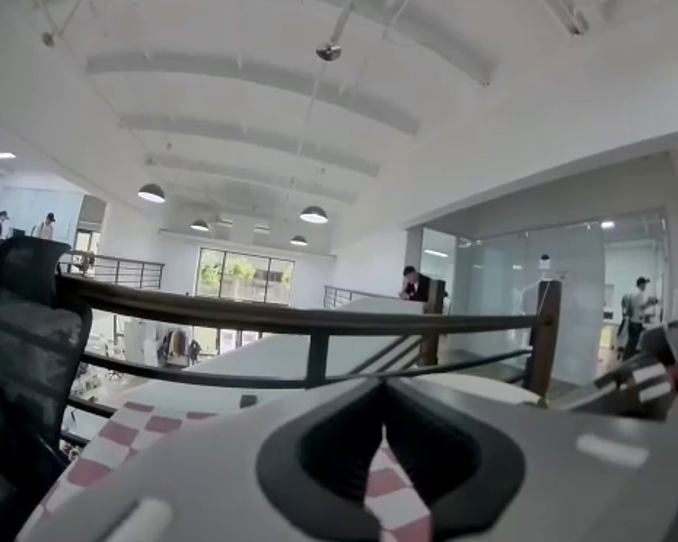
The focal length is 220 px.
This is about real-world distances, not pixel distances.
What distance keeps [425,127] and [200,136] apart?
12.484 ft

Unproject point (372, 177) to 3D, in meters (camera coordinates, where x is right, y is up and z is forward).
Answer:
(0.647, 1.930, 4.251)

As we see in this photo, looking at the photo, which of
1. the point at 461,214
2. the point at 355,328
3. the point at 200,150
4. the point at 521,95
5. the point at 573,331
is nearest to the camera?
the point at 355,328

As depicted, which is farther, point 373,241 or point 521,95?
point 373,241

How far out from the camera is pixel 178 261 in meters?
5.019

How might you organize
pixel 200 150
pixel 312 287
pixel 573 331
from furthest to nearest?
pixel 312 287
pixel 200 150
pixel 573 331

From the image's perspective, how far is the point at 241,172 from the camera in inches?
176.21

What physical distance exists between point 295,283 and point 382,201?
2.911 meters

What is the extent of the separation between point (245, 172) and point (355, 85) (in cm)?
312.9

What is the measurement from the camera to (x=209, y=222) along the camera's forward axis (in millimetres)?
5308

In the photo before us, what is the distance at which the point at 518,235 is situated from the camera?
121.98 inches

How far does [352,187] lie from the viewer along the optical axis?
15.710 ft

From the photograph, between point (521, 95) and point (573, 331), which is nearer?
point (521, 95)

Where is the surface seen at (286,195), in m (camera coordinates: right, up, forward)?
(-1.270, 1.768, 5.097)

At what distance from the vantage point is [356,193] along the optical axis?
5.032m

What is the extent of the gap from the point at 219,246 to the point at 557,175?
620.2 cm

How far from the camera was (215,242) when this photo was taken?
514.9cm

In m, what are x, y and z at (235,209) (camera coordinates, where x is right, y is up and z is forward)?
(-2.651, 1.550, 5.368)

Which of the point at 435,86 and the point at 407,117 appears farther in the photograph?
the point at 407,117

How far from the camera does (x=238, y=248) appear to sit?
17.479 feet

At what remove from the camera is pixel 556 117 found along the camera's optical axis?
3.216 ft

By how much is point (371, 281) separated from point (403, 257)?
42.28 inches

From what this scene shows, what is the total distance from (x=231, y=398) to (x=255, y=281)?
3.841m
